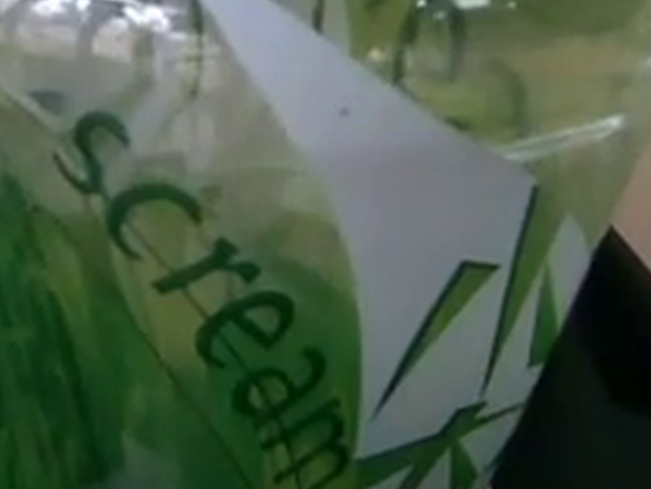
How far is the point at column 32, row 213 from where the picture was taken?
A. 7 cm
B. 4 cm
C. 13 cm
A. 7 cm
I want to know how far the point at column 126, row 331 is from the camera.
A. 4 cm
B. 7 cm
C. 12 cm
B. 7 cm
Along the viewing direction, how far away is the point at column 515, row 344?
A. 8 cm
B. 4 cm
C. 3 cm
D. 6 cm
A. 8 cm
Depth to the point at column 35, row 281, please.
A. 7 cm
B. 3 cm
A. 7 cm
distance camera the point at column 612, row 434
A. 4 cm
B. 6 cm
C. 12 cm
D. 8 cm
D. 8 cm
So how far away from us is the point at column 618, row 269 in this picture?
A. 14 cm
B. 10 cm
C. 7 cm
B. 10 cm
